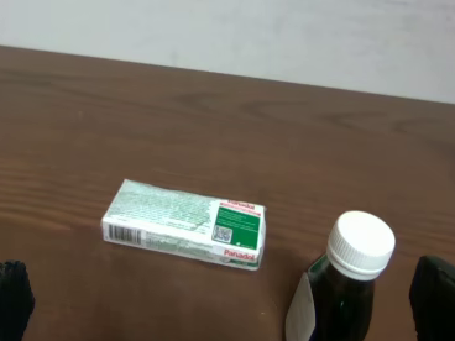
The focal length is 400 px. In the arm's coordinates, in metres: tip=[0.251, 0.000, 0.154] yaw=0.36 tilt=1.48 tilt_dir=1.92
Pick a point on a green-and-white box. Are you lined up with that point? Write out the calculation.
Green-and-white box: at (179, 223)
Spot straight below the gripper: below the image
Gap right in the image ≈ -0.004 m
Gap up in the image ≈ 0.162 m
Image right, in the arm's axes = (cos(yaw), sin(yaw)) = (cos(0.36), sin(0.36)) = (0.936, 0.352)
Image up, in the arm's axes = (-sin(yaw), cos(yaw)) = (-0.352, 0.936)
Move = gap right × image right + gap up × image up = -0.004 × (0.936, 0.352) + 0.162 × (-0.352, 0.936) = (-0.061, 0.150) m
Target = tip + move = (0.251, 0.000) + (-0.061, 0.150) = (0.190, 0.150) m
Distance to move = √((-0.061)² + 0.150²) = 0.162 m
Lined up (within 0.02 m)? 0.162 ≥ 0.02, so no
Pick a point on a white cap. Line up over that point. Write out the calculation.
White cap: at (361, 245)
Spot straight below the gripper: below the image
Gap right in the image ≈ 0.082 m
Gap up in the image ≈ 0.075 m
Image right, in the arm's axes = (cos(yaw), sin(yaw)) = (cos(0.36), sin(0.36)) = (0.936, 0.352)
Image up, in the arm's axes = (-sin(yaw), cos(yaw)) = (-0.352, 0.936)
Move = gap right × image right + gap up × image up = 0.082 × (0.936, 0.352) + 0.075 × (-0.352, 0.936) = (0.050, 0.099) m
Target = tip + move = (0.251, 0.000) + (0.050, 0.099) = (0.301, 0.099) m
Distance to move = √(0.050² + 0.099²) = 0.111 m
Already lined up (within 0.02 m)? 0.111 ≥ 0.02, so no
